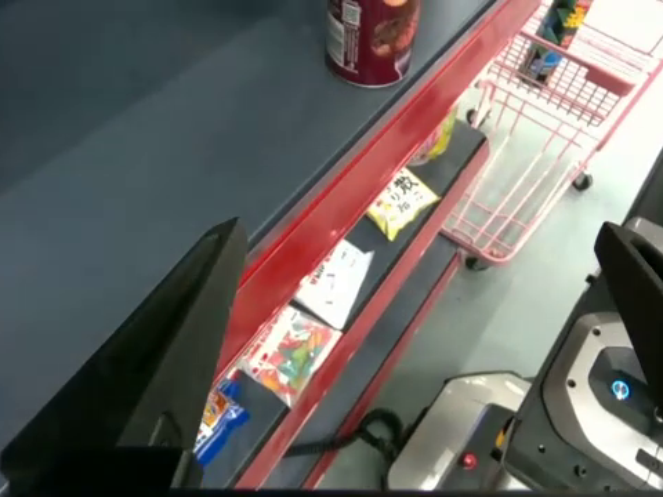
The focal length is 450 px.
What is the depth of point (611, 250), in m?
0.118
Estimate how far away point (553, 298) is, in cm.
135.9
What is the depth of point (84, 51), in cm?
32.7
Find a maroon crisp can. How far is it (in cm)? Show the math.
Location: (370, 25)
Opposite edges: (326, 43), (412, 43)
Size in the image = 412 - 326 = 86 px
Physical size ≈ 6.1 cm
Distance from the camera = focal length × physical size / size in the image = 450 × 6.1 / 86 = 31.9 cm
